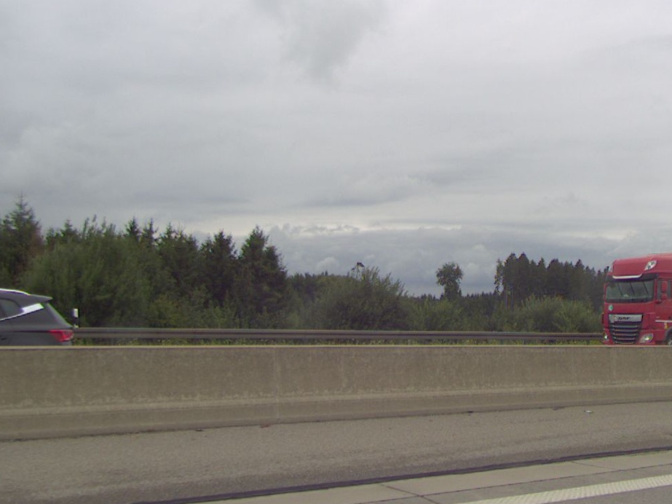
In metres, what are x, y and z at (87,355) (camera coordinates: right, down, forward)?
(-2.64, 1.07, 7.76)

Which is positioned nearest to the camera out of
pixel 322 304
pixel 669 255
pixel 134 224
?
pixel 669 255

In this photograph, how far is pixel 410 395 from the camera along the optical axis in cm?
941

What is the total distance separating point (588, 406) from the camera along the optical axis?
33.4 ft

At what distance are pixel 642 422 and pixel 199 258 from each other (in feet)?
161

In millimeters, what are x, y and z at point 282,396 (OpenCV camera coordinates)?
(-641, 1678, 8586)

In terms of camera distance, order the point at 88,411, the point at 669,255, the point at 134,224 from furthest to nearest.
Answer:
1. the point at 134,224
2. the point at 669,255
3. the point at 88,411

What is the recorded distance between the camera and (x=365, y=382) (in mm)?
9162

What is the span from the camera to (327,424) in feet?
27.7

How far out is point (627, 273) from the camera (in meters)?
28.9

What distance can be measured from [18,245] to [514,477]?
5120cm

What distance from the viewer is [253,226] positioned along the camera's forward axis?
5801 cm

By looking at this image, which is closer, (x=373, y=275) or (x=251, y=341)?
(x=251, y=341)

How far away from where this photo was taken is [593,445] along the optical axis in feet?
26.9

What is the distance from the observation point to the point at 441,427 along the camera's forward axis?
8.40 metres

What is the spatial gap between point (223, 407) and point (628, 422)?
5.48 metres

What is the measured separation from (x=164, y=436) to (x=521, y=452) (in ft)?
12.6

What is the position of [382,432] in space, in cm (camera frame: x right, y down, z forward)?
(54, 200, 814)

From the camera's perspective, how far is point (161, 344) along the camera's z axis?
26.6ft

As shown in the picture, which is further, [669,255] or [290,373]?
[669,255]

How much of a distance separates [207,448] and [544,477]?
3341 mm

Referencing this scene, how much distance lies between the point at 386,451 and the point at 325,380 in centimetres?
168

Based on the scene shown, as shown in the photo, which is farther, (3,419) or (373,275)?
(373,275)
